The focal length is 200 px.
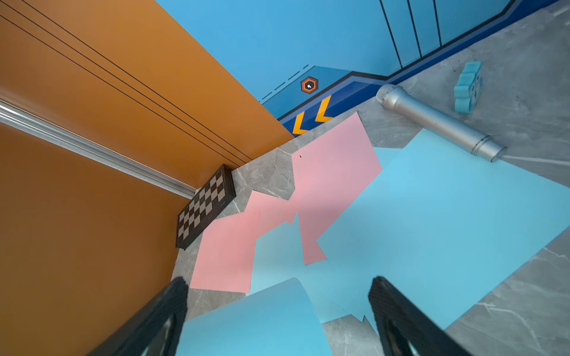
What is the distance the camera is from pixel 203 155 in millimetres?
759

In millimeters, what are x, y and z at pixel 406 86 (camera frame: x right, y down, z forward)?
(285, -181, 444)

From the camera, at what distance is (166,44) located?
442mm

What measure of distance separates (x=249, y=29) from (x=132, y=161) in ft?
2.315

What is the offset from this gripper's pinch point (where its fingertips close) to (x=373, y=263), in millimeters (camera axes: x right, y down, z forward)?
(163, 94, 251)

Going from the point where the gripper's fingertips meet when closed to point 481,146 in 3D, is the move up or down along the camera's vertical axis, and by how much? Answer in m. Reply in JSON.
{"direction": "up", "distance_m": 0.088}

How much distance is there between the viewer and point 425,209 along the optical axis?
32.9 centimetres

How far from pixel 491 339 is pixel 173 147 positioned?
2.795ft

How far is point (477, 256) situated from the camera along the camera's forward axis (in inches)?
10.61

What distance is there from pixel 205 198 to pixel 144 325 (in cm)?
74.5

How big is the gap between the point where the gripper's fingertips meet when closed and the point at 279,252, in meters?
0.413

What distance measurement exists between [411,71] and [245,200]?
1.825ft

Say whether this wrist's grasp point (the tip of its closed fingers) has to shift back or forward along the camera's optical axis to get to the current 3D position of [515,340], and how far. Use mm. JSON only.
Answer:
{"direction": "forward", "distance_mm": 129}

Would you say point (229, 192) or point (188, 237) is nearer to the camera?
point (229, 192)

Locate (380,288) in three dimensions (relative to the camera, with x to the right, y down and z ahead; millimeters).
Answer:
(44, 47, 87)

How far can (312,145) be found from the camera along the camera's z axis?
56.6cm

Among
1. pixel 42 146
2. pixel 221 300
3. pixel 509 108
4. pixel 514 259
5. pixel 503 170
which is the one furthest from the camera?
pixel 42 146

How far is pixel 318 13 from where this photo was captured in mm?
383

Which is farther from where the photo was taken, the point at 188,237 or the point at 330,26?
the point at 188,237

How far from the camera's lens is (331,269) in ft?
1.273

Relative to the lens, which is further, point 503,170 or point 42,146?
point 42,146

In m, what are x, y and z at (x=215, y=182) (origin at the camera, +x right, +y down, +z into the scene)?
(-0.243, 0.032, 0.773)

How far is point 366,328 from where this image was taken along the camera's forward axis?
31.5 centimetres

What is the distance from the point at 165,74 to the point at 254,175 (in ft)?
1.192

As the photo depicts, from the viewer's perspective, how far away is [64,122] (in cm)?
64.9

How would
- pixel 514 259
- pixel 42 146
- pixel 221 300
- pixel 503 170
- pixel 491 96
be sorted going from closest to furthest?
1. pixel 514 259
2. pixel 503 170
3. pixel 491 96
4. pixel 221 300
5. pixel 42 146

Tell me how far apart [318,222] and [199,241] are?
511 millimetres
